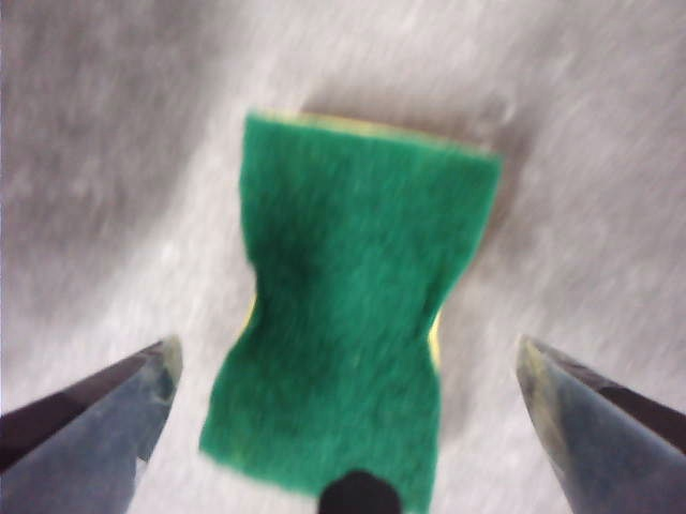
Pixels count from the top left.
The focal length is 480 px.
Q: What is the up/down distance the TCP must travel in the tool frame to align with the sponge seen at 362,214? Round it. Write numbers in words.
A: Four centimetres up.
